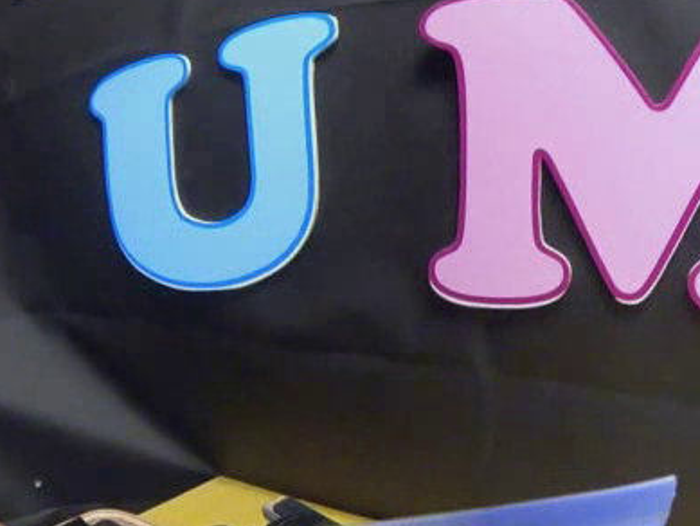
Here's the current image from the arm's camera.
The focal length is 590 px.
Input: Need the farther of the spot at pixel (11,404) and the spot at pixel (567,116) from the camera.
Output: the spot at pixel (11,404)
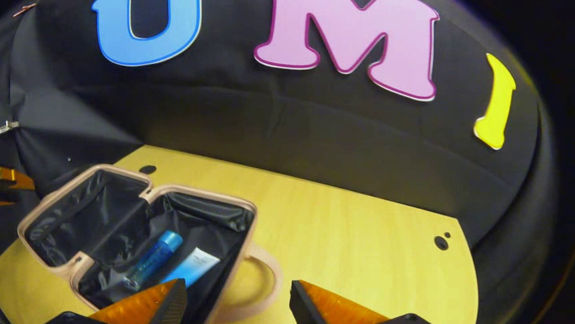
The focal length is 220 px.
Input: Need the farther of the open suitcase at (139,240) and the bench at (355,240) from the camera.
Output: the bench
